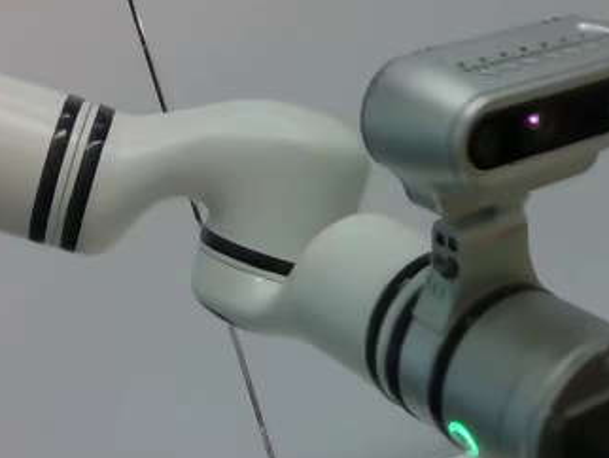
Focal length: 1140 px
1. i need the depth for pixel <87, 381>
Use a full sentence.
From the lens, pixel <87, 381> is about 0.852 meters away.
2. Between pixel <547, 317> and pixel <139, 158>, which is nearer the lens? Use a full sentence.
Looking at pixel <139, 158> and pixel <547, 317>, the camera sits closer to pixel <547, 317>.
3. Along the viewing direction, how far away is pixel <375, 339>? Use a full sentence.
Along the camera's viewing axis, pixel <375, 339> is 0.420 meters out.
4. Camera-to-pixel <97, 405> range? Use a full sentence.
Seen from the camera, pixel <97, 405> lies at a depth of 0.852 meters.
